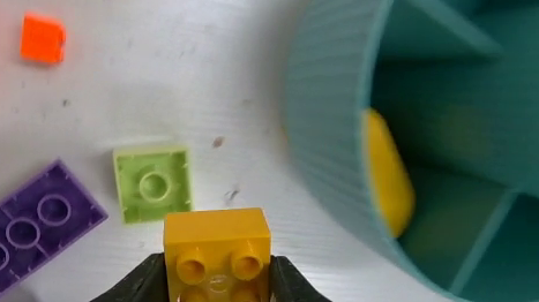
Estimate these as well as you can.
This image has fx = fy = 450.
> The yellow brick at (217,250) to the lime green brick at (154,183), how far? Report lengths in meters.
0.074
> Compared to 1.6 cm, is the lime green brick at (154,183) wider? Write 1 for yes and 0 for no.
1
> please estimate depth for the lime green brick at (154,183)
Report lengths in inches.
7.7
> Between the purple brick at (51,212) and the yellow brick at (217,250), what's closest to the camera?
yellow brick
